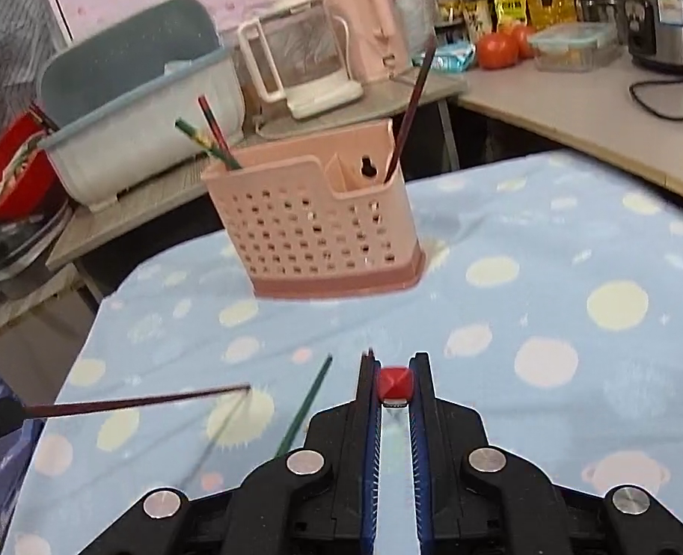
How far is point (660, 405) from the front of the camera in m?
0.243

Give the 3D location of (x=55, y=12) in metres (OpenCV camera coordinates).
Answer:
(-0.673, -0.581, 0.778)

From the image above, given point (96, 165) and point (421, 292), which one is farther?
point (96, 165)

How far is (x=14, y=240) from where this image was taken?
2.555 feet

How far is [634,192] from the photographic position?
0.439 meters

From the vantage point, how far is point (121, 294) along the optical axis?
0.620m

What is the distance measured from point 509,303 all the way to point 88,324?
0.803 metres

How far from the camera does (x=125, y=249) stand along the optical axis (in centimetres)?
79.7

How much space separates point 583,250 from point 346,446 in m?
0.381

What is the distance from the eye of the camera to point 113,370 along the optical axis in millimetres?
475

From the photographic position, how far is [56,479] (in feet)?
1.169

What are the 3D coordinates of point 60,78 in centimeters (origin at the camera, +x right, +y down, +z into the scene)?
(-60.8, -40.4, 78.2)

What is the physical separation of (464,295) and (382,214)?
10.1cm

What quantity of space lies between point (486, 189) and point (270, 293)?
0.290 m

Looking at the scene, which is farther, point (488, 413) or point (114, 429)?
point (114, 429)

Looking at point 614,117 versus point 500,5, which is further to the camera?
point 500,5

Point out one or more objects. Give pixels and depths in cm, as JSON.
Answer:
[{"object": "rice cooker", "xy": [681, 2], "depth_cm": 49.3}]

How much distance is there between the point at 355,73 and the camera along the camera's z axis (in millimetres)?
914
